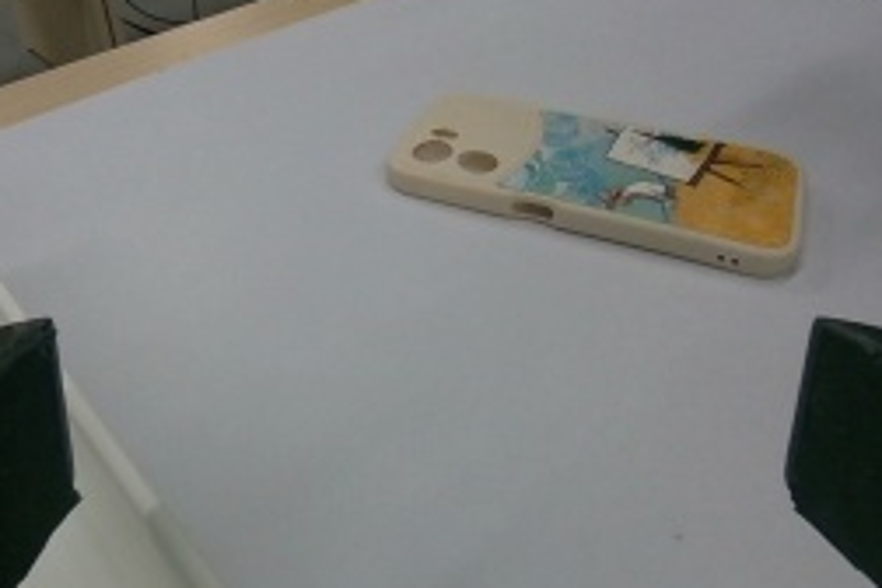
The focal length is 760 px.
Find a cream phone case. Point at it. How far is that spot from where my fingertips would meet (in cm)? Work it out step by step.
Where the fingertips would meet: at (429, 341), depth ≈ 11.4 cm
Cream phone case: at (670, 194), depth ≈ 30.7 cm
Ahead = object depth - fingertip depth = 30.7 - 11.4 = 19.3 cm
Right of the fingertips ≈ 11.4 cm
Down from the fingertips ≈ -4.7 cm
Total distance = √(ahead² + right² + down²) = √(19.3² + 11.4² + (-4.7)²) = 22.9 cm
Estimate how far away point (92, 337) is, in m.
0.273
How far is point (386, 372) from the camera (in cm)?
25.7
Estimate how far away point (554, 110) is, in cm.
39.1
